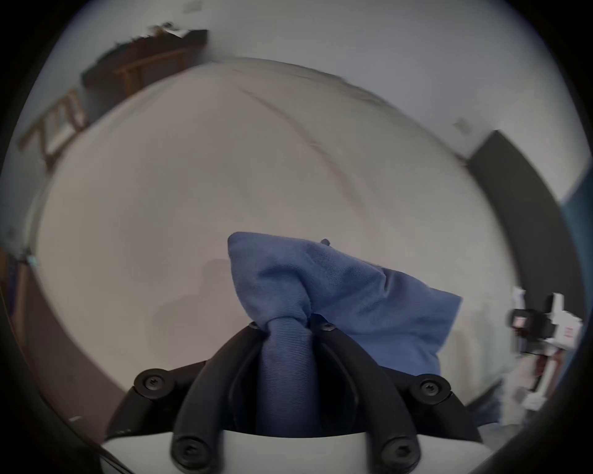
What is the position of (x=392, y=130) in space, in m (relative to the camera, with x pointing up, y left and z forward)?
(0.414, -0.366, 0.528)

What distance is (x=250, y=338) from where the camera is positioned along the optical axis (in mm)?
77

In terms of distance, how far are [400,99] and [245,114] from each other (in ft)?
3.909

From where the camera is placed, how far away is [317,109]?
1.369 ft

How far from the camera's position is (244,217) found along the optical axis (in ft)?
0.656

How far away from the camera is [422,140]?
0.639 meters

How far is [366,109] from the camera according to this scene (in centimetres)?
57.0

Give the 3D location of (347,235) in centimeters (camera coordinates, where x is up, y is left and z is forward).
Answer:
(0.3, -6.6, 22.3)

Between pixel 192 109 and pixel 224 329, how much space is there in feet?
1.492

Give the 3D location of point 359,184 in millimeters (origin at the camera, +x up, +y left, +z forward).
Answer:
(92, -107, 281)

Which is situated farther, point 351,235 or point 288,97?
point 288,97

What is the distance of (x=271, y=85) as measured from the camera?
0.457m

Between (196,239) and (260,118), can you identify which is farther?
(260,118)

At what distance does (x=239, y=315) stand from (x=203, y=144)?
0.879 feet

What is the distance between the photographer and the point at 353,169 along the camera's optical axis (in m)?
0.299

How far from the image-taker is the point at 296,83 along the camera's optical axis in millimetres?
537

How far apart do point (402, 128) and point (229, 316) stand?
0.928 metres

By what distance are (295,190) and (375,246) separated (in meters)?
0.136

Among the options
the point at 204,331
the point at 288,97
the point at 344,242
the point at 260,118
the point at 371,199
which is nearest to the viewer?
the point at 204,331

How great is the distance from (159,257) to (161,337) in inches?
3.34

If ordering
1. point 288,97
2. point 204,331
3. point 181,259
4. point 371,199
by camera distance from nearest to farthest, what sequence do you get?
1. point 204,331
2. point 181,259
3. point 371,199
4. point 288,97

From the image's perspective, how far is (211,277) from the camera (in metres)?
0.161
